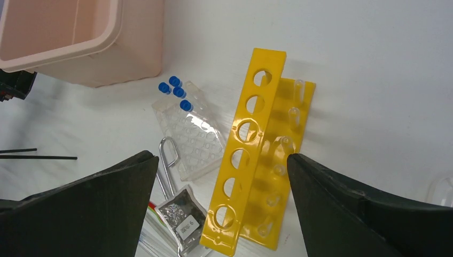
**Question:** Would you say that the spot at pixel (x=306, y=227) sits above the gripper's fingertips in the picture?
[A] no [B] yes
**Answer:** [A] no

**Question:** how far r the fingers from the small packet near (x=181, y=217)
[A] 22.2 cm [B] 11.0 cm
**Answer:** [A] 22.2 cm

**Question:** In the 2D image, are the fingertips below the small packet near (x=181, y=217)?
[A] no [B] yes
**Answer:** [A] no

